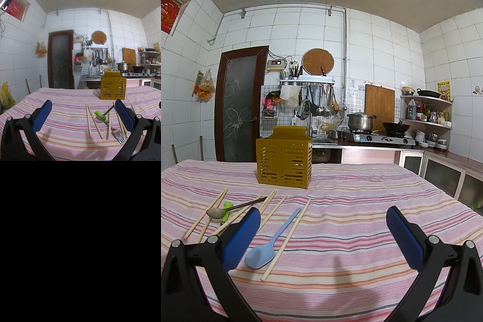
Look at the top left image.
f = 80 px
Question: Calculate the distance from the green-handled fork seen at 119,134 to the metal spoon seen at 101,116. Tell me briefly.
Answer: About 0.094 m.

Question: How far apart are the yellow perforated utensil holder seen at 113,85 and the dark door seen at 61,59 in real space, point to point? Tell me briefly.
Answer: About 1.567 m apart.

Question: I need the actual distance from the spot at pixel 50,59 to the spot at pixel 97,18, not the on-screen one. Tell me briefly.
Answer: Roughly 1.630 m.

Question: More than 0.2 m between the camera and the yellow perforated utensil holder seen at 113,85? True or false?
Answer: true

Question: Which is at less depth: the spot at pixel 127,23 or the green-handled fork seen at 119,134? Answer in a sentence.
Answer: The nearer one is the green-handled fork seen at 119,134.

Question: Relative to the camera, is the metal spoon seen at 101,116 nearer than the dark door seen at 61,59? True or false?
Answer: true

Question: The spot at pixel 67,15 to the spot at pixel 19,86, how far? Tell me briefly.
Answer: Somewhere around 2.041 m.

